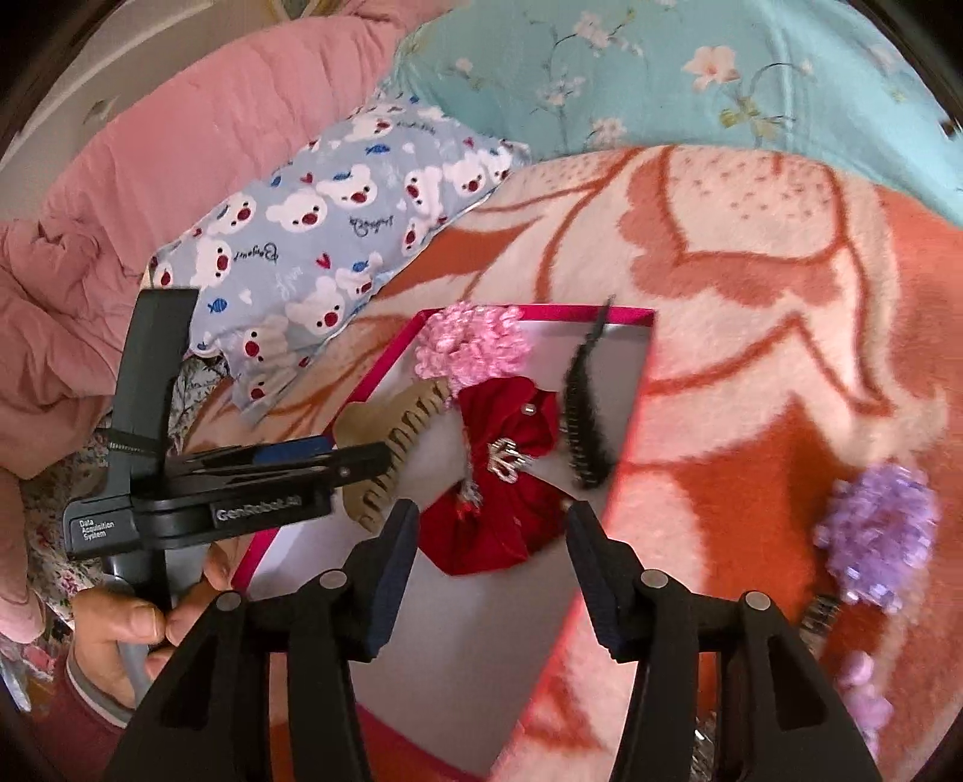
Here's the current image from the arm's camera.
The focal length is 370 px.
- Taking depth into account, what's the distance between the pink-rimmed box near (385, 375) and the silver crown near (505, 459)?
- 15.2cm
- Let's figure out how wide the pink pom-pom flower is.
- 8.3cm
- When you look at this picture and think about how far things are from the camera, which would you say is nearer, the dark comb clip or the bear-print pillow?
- the dark comb clip
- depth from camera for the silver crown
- 20.7cm
